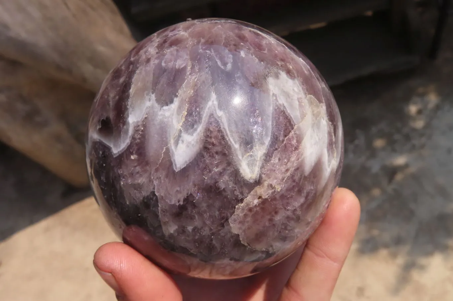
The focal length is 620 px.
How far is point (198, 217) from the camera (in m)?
0.232
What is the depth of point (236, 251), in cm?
24.0
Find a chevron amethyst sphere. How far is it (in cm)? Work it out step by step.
Position in the image: (215, 147)
Opposite edges: (211, 19), (217, 278)
Size in the image = sqrt((217 - 211)**2 + (278 - 19)**2) = 259 px
True size ~ 10.0 cm
Depth = focal length * true size / size in the image = 620 * 10.0 / 259 = 23.9 cm
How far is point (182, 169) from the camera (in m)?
0.230
